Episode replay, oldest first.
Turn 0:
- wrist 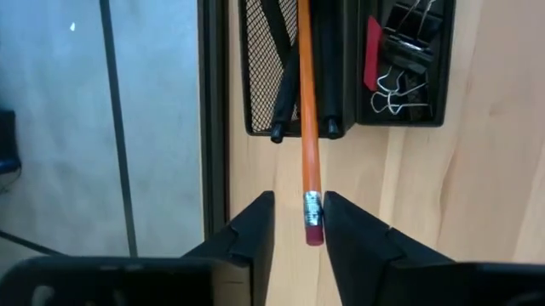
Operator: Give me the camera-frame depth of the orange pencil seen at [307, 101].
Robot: 11.8 cm
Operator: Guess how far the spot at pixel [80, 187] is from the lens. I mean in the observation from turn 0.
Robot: 186.0 cm
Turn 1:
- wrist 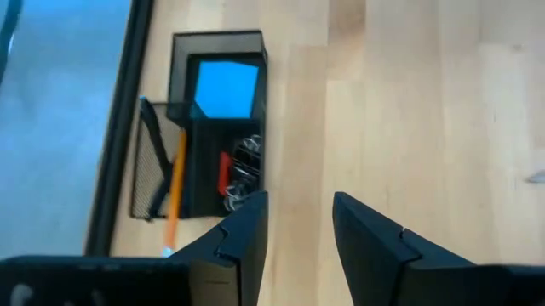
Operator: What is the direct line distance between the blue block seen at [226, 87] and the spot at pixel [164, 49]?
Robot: 10.9 cm
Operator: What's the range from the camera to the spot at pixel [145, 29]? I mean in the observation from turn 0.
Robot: 134.2 cm
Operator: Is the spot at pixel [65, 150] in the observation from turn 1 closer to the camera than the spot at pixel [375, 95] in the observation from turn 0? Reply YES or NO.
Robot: NO
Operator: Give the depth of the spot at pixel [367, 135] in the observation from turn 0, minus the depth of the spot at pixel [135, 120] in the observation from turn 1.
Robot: -12.4 cm
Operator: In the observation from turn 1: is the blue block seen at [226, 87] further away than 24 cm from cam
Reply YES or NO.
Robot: YES
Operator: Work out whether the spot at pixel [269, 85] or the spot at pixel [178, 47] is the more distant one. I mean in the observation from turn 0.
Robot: the spot at pixel [178, 47]
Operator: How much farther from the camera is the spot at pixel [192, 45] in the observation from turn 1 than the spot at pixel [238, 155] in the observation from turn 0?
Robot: 5.6 cm
